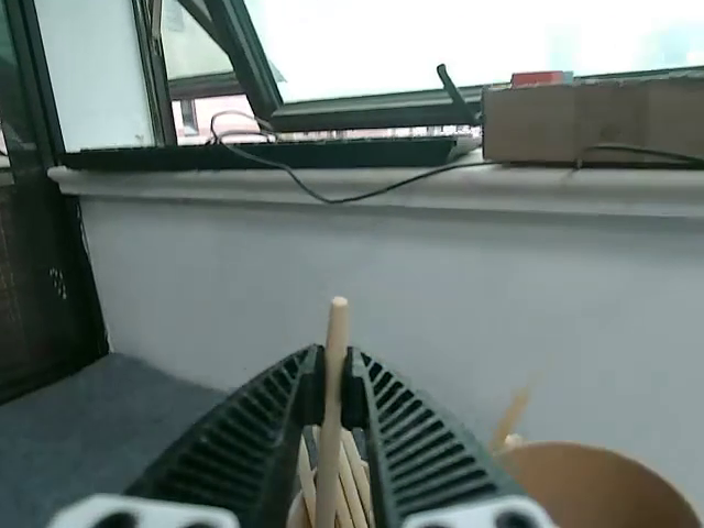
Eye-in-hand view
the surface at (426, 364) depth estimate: 450 millimeters
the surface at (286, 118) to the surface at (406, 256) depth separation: 417 millimeters
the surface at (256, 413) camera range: 101 millimeters
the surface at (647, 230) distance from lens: 329 millimeters
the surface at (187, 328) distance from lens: 595 millimeters
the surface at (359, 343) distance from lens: 480 millimeters
